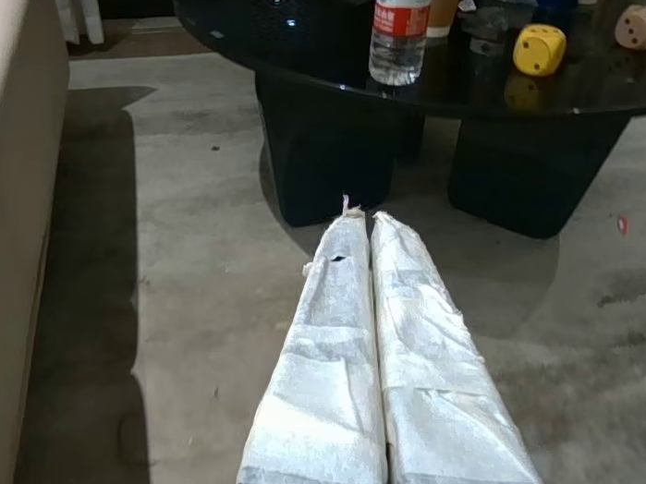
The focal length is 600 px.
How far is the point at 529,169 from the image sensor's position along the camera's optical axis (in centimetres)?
115.4

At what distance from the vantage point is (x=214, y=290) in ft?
3.518

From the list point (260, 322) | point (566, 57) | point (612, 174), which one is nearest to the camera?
point (566, 57)

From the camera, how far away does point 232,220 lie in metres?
1.235

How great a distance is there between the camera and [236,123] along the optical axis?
1558mm

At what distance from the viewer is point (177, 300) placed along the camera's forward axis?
41.21 inches

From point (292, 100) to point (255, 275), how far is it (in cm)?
32.5

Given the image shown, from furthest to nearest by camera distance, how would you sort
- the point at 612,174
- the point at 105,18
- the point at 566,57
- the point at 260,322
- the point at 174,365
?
the point at 105,18
the point at 612,174
the point at 260,322
the point at 174,365
the point at 566,57

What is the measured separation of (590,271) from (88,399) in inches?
36.81

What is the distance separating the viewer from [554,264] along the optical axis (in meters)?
1.177

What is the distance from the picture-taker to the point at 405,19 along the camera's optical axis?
0.694 m

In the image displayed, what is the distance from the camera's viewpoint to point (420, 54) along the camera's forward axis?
0.741m

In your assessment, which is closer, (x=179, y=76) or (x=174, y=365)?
(x=174, y=365)

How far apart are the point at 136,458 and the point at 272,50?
1.941 feet

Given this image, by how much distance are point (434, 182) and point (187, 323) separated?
666 millimetres

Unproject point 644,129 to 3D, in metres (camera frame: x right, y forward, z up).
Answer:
(0.871, 1.642, 0.303)

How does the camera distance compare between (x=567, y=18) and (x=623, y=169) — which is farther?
(x=623, y=169)

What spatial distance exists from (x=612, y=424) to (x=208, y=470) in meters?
0.599

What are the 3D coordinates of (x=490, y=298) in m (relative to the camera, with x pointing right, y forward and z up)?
(0.304, 1.092, -0.105)

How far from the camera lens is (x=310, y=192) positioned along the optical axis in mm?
1161

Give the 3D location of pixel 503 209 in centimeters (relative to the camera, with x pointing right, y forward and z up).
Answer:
(36.9, 123.8, 6.6)

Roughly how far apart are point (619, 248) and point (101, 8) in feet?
5.817
